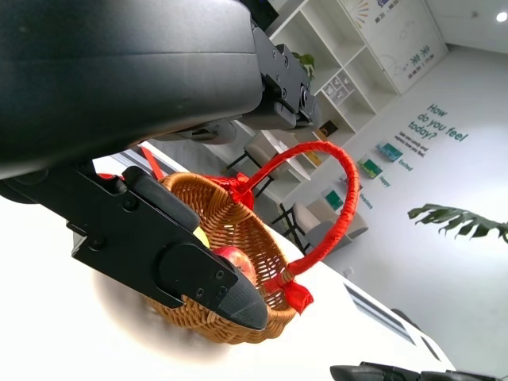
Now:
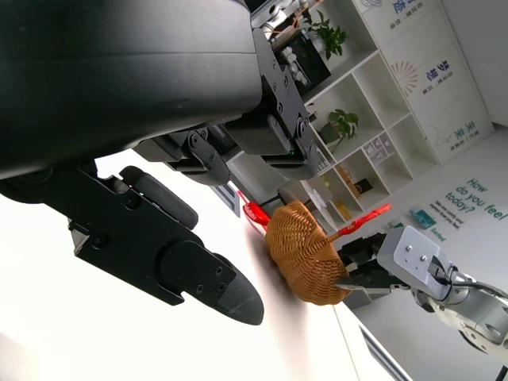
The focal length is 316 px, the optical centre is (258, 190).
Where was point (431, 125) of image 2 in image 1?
[387, 55]
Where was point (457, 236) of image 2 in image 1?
[422, 164]
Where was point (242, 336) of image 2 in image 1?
[213, 364]
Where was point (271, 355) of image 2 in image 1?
[252, 370]
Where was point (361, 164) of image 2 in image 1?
[323, 107]
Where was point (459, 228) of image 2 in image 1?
[424, 156]
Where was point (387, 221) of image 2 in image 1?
[356, 160]
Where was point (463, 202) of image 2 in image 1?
[425, 129]
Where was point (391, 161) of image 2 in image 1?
[352, 99]
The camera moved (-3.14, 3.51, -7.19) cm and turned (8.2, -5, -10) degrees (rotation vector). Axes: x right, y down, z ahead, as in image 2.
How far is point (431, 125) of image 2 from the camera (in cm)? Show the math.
Same point in image 1: (387, 55)
Lens distortion: small
Corrected for the turn = (387, 55) rotated by (-8.2, 5, 10) degrees = (432, 127)
Shift in y = 127 − 125 = 2 px, too small to triangulate
Depth by eye ≈ 357.2 cm
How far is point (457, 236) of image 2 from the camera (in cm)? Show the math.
Same point in image 1: (422, 164)
Lens distortion: small
Corrected for the turn = (422, 164) rotated by (-8.2, 5, 10) degrees = (458, 242)
Shift in y = 242 − 236 = 6 px, too small to triangulate
Depth by eye ≈ 301.4 cm
